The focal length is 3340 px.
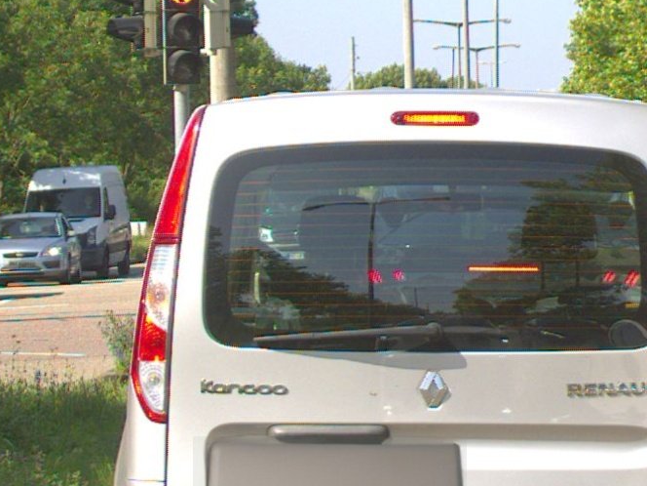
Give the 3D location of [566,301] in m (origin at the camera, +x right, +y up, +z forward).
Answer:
(0.64, -0.15, 8.73)

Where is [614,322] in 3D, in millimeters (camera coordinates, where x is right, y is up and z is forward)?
(768, -208, 8806)

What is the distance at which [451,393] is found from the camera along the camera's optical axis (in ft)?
28.7

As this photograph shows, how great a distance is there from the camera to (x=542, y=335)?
348 inches

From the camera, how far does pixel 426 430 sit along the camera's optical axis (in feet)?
29.8

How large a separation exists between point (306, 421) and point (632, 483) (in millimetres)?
872

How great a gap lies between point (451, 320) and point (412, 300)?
2022 mm

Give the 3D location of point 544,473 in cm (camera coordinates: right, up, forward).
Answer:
(58, -60, 876)

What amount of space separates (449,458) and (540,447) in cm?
24

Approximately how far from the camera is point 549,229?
1052cm

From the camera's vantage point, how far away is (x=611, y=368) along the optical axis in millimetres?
8706

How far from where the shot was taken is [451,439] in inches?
344

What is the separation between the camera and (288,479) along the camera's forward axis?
8.94m

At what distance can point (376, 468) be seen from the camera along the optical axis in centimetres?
879

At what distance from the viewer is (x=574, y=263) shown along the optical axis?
10.5 meters
